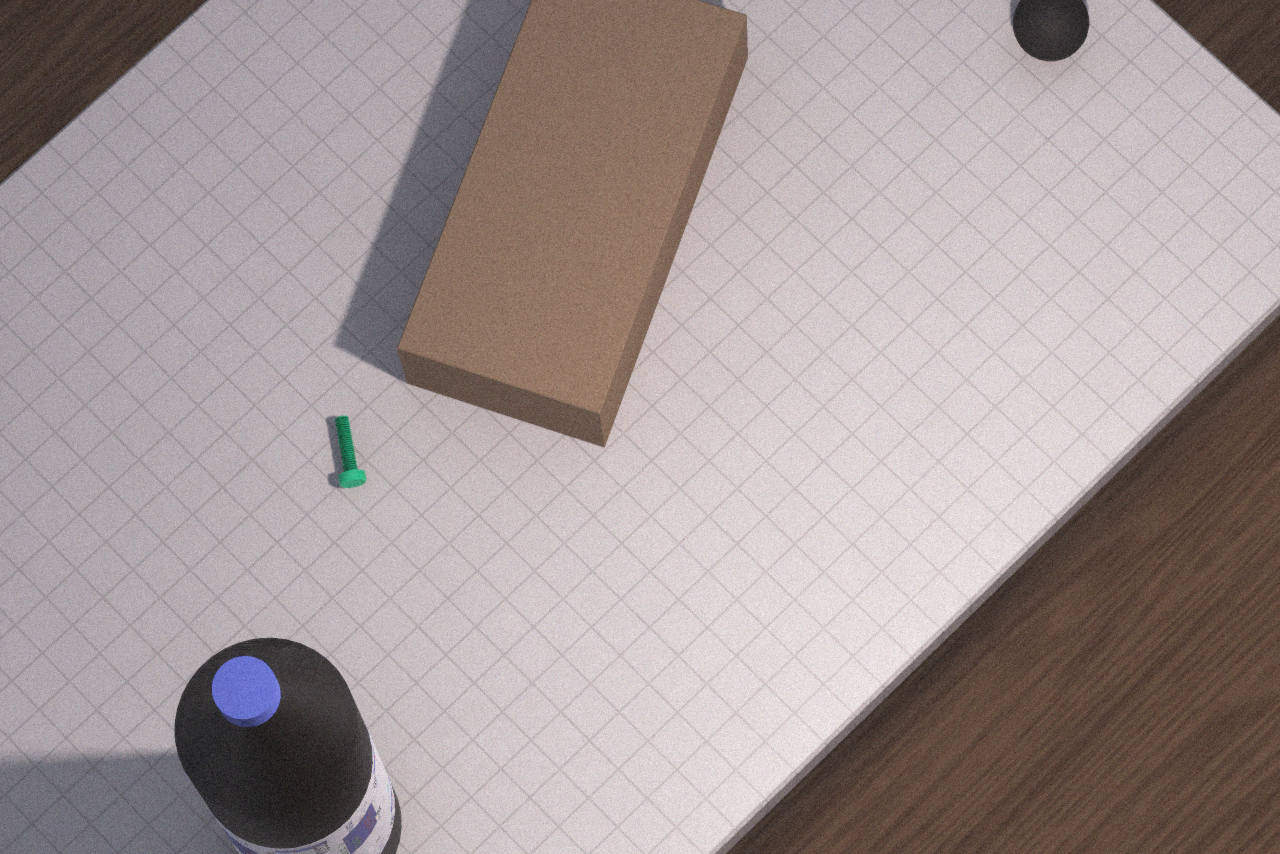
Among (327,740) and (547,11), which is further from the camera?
(547,11)

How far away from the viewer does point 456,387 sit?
7.199 ft

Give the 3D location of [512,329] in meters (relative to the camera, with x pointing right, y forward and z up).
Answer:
(-0.069, 2.162, 0.053)

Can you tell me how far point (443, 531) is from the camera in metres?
2.20

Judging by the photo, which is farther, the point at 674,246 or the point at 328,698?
the point at 674,246

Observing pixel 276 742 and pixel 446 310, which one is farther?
pixel 446 310

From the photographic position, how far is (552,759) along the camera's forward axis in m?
2.15

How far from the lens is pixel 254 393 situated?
7.294 feet

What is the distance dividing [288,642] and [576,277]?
1.076ft

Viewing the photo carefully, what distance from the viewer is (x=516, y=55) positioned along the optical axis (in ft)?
7.25

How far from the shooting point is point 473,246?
2.18 meters

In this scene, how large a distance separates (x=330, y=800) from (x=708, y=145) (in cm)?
48.3

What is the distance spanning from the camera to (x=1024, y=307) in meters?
2.22

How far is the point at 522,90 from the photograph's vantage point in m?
2.20

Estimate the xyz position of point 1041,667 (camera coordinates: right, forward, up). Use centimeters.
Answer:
(29.4, 293.6, -17.6)

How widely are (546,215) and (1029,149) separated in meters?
0.28

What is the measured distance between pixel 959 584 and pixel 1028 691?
770 millimetres
